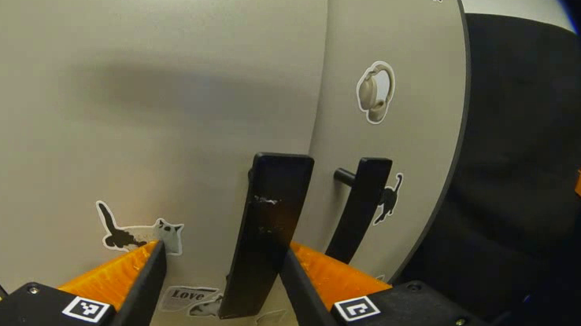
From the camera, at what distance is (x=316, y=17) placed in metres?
0.126

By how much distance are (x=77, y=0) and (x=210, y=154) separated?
11.5 centimetres

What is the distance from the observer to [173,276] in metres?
0.139

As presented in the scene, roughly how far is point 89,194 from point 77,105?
53 millimetres

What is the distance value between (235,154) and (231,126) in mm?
17

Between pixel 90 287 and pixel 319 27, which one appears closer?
pixel 90 287

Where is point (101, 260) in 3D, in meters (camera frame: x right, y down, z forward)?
(-0.108, 0.074, 0.111)

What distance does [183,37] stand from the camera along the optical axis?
95 millimetres

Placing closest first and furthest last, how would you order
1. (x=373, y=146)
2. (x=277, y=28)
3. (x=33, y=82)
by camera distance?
(x=33, y=82), (x=277, y=28), (x=373, y=146)

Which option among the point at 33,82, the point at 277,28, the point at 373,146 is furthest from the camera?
the point at 373,146

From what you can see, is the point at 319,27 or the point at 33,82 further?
the point at 319,27

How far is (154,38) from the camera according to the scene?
0.089m

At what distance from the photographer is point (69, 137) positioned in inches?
3.29

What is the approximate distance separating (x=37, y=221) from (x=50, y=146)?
5.7 cm

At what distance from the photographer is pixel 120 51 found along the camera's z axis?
3.26 inches

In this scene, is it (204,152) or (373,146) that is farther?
(373,146)

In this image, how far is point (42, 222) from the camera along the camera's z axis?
0.087 metres

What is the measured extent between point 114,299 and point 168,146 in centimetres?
8.6

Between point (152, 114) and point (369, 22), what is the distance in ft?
0.528

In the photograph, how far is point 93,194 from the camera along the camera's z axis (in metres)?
0.098

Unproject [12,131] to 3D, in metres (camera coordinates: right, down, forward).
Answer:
(-0.133, -0.013, 0.065)

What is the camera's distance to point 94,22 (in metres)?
0.070

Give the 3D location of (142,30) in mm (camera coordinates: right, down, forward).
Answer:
(-64, -69, 84)
